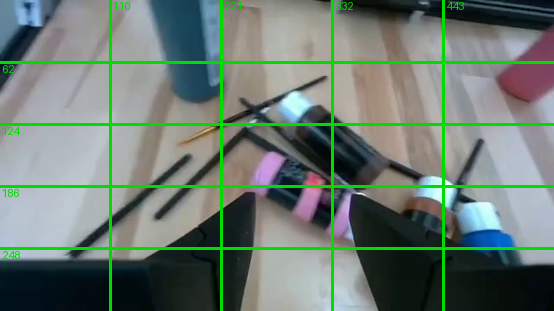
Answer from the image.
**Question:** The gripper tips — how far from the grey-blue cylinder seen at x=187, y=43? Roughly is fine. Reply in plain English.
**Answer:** 16 centimeters away.

